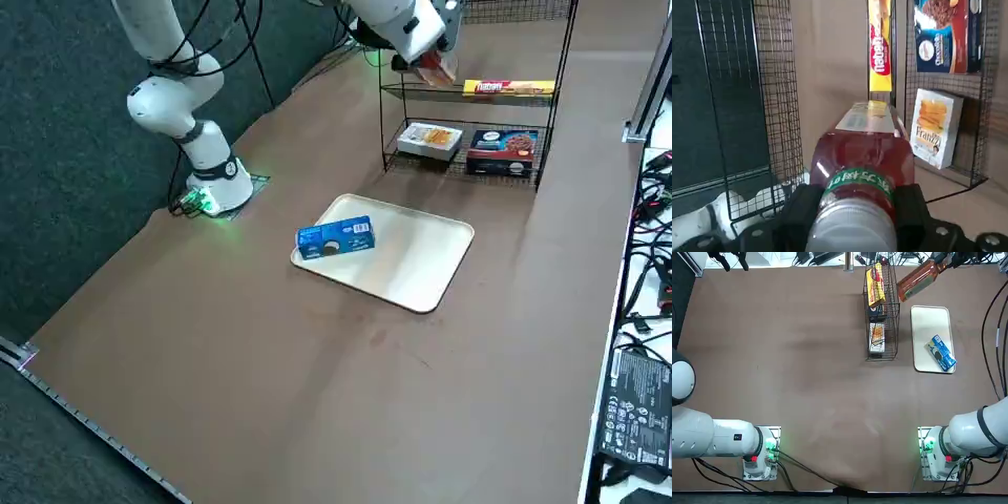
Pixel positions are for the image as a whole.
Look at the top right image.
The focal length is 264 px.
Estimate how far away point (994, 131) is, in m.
0.51
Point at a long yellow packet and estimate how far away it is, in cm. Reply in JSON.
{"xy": [880, 35], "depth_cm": 40.4}
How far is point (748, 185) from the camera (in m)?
1.76
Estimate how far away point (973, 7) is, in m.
0.45
